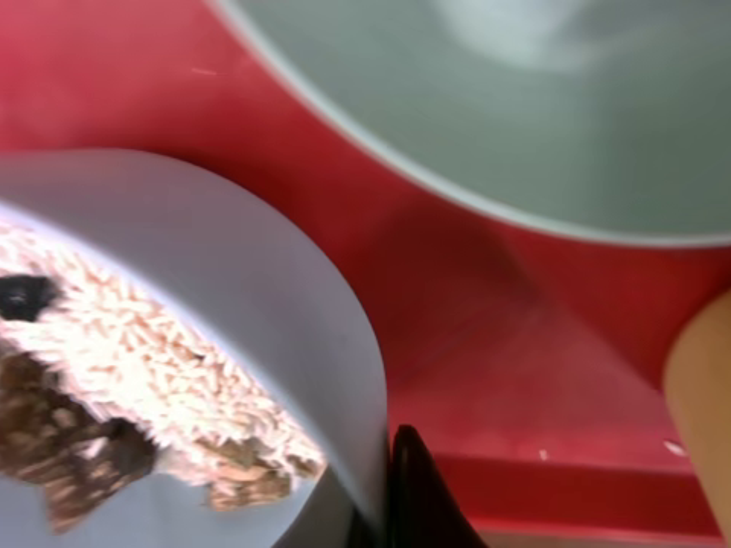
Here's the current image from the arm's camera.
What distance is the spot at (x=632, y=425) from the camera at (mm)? The depth is 139 millimeters.
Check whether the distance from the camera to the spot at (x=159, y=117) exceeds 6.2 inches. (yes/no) no
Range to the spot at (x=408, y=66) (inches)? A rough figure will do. Close to 3 inches.
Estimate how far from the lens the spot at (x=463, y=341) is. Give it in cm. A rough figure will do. Approximately 13 centimeters.
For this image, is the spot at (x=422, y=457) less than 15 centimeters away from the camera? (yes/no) yes
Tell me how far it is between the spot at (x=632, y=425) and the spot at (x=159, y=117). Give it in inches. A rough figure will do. Just about 6 inches.
